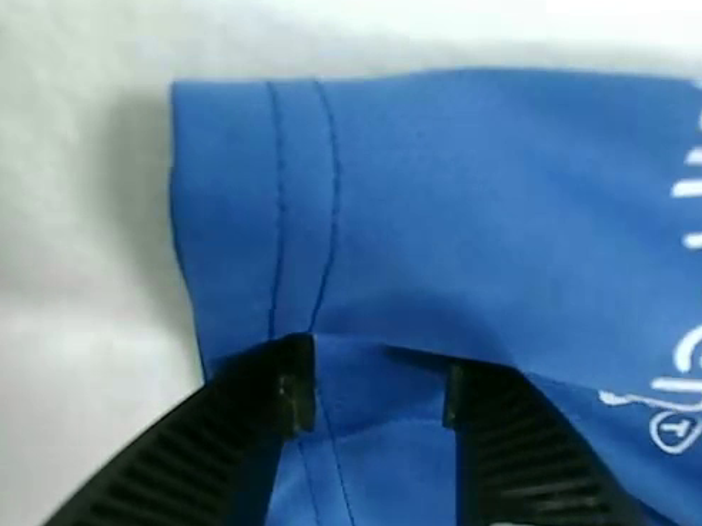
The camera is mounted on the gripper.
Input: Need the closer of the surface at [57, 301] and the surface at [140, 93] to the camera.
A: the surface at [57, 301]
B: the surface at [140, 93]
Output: B: the surface at [140, 93]
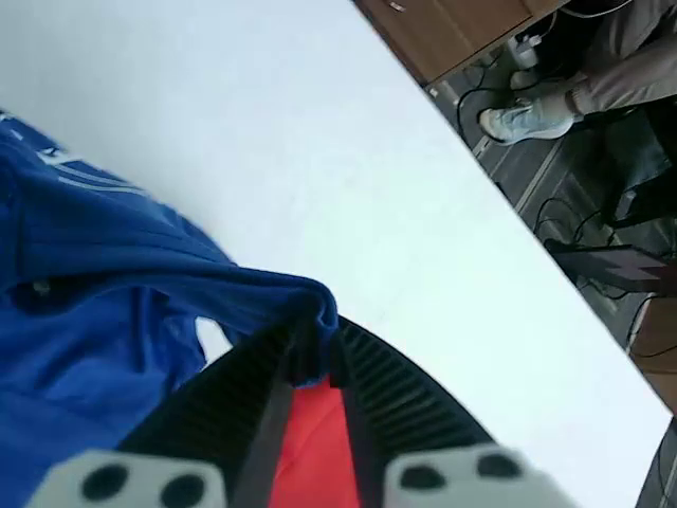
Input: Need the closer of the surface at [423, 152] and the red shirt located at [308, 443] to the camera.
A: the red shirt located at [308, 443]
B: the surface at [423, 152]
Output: A: the red shirt located at [308, 443]
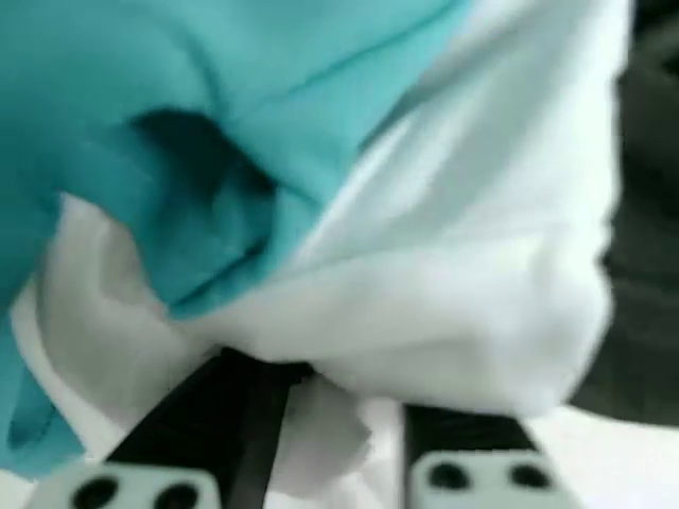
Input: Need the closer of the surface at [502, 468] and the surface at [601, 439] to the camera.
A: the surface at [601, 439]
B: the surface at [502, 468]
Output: B: the surface at [502, 468]
